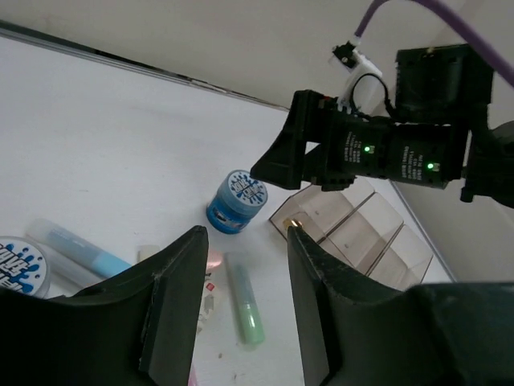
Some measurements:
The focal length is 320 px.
**Question:** How far should the jaws open to grab the green highlighter seen at (x=252, y=330) in centimetres?
**Answer:** 2.7

**Question:** how long the green highlighter seen at (x=252, y=330) in real life
(in centimetres)
**Answer:** 11.9

**Question:** Taking depth into account, what's the distance between the light blue pen seen at (x=102, y=263) and the green highlighter seen at (x=252, y=330) in centimetres?
**Answer:** 18.6

**Question:** Estimate the camera's range to the green highlighter seen at (x=252, y=330). (in centimetres)
**Answer:** 37.5

